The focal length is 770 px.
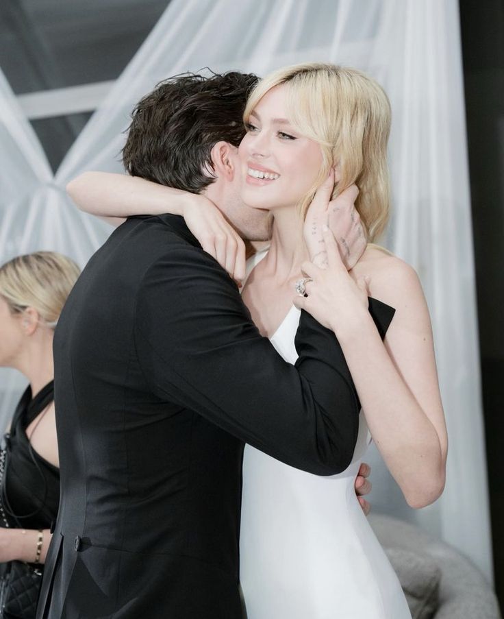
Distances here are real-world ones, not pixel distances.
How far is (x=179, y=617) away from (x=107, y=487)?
0.22 metres

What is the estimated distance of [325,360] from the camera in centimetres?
107

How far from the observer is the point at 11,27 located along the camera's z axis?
9.64 ft

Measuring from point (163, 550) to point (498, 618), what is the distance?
4.43 feet

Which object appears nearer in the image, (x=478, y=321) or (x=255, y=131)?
(x=255, y=131)

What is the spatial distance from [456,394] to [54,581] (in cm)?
153

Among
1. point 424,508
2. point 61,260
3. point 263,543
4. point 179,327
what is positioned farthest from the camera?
point 424,508

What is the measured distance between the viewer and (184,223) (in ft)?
4.03

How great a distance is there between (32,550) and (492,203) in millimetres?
1821

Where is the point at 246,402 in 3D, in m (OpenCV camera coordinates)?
(-0.01, 0.12, 1.01)

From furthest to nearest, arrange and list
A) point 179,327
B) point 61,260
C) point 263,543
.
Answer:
point 61,260, point 263,543, point 179,327

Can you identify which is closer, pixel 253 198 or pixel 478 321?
pixel 253 198

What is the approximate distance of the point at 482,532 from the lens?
2.41 meters

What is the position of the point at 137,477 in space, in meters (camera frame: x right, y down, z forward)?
(-0.17, 0.25, 1.12)

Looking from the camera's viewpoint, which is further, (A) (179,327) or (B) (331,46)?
(B) (331,46)

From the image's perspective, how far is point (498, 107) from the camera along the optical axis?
8.59ft

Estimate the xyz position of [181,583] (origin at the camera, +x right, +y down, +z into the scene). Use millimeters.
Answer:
(-103, 403, 1131)

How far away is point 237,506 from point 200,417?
193 millimetres

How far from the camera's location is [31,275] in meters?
2.10

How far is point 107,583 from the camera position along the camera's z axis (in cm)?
111

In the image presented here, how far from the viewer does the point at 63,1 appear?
2924mm

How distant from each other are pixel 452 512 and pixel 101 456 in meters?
1.60

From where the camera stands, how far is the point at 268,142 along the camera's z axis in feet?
4.50
